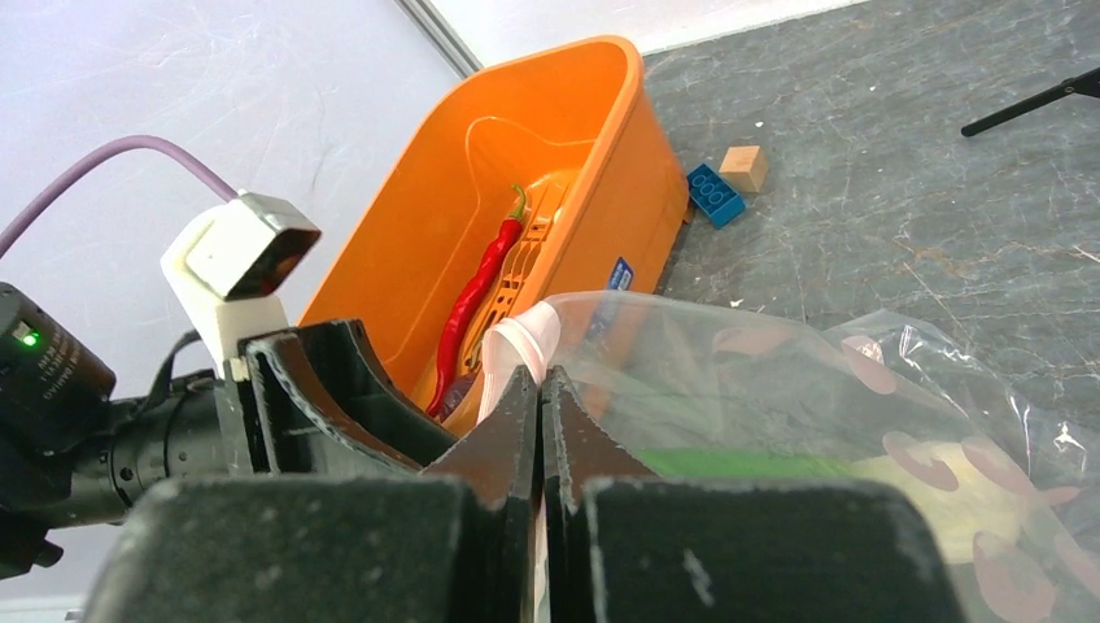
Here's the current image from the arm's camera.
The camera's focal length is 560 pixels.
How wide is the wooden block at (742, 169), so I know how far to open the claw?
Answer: 4.1 centimetres
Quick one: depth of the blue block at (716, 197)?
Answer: 50.1 centimetres
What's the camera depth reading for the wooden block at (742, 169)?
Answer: 48.7 centimetres
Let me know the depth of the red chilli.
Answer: 60.6 centimetres
